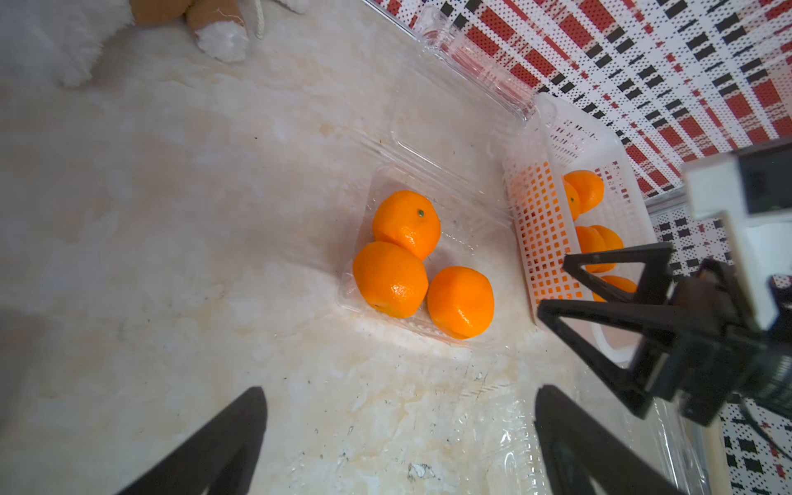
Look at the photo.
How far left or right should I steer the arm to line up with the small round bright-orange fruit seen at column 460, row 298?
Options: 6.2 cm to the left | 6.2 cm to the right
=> 6.2 cm to the right
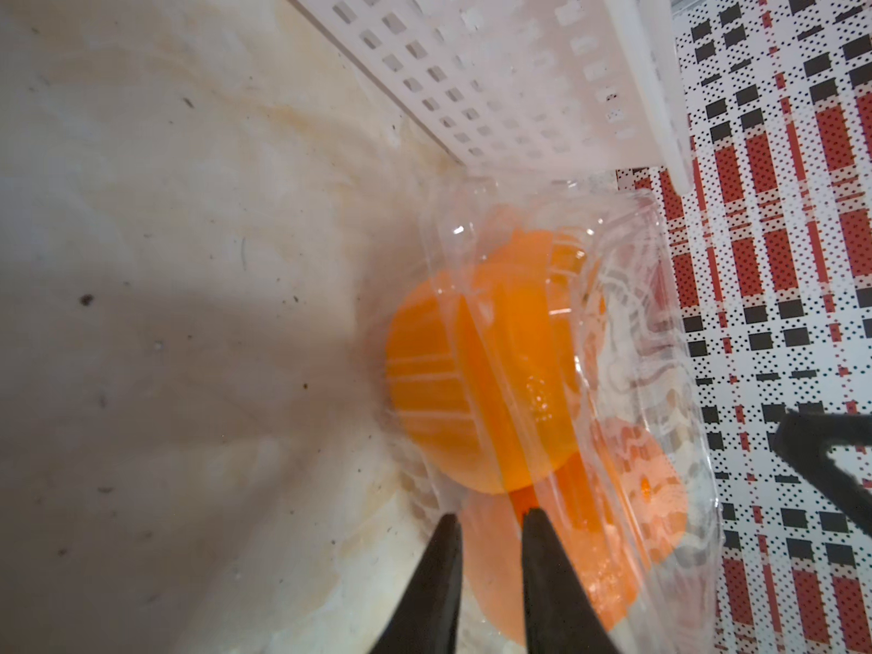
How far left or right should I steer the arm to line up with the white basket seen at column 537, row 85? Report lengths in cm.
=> 1.7 cm to the right.
